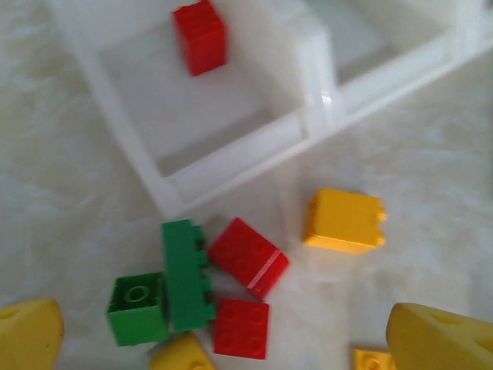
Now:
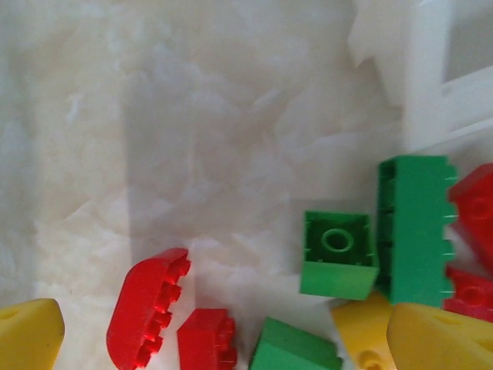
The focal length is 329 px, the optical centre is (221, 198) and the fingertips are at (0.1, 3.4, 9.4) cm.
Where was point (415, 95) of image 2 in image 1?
[149, 185]
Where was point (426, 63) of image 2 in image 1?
[144, 167]
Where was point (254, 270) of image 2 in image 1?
[86, 339]
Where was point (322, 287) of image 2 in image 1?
[129, 334]
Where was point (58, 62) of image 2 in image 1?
out of view
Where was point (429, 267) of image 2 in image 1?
[192, 297]
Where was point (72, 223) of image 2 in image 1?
out of view
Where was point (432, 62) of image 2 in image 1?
[147, 165]
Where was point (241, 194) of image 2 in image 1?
[70, 276]
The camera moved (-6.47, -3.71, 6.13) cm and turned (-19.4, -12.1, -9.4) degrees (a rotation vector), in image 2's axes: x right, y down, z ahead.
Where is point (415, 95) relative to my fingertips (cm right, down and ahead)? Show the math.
Same point in image 1: (149, 185)
Lens distortion: small
Corrected for the turn = (149, 185) rotated by (19.4, 12.1, 9.4) degrees = (230, 62)
Parallax in x = 230 − 415 = -185 px
Pixels from centre = 230 − 221 = 9 px
Depth = (focal length × move right − pixels from centre × move ahead) / parallax = (329 × (-6.47) − 9 × 6.13) / (-185) = (-2128.63 − 55.17) / (-185) = -2183.8 / (-185) = 11.8 cm
Right of the camera ≈ 7.1 cm
Down from the camera ≈ -3.8 cm
Offset = (right, down, depth) − fingertips = (7.1, -3.8, 11.8) − (0.1, 3.4, 9.4) = (7.0, -7.2, 2.4) cm
Is that point where the fingertips would close? no
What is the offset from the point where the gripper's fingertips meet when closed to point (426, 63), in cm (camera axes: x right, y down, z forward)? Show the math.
Same point in image 1: (144, 167)
Lens distortion: small
Corrected for the turn = (144, 167) rotated by (19.4, 12.1, 9.4) degrees = (227, 41)
Parallax in x = 227 − 426 = -199 px
Pixels from centre = 227 − 221 = 6 px
Depth = (focal length × move right − pixels from centre × move ahead) / parallax = (329 × (-6.47) − 6 × 6.13) / (-199) = (-2128.63 − 36.78) / (-199) = -2165.41 / (-199) = 10.9 cm
Right of the camera = (x − centre x) × depth / focal length = (426 − 221) × 10.9 / 329 = 6.8 cm
Down from the camera = (y − centre y) × depth / focal length = (63 − 198) × 10.9 / 329 = -4.5 cm
Offset = (right, down, depth) − fingertips = (6.8, -4.5, 10.9) − (0.1, 3.4, 9.4) = (6.7, -7.9, 1.5) cm
Is that point where the fingertips would close? no
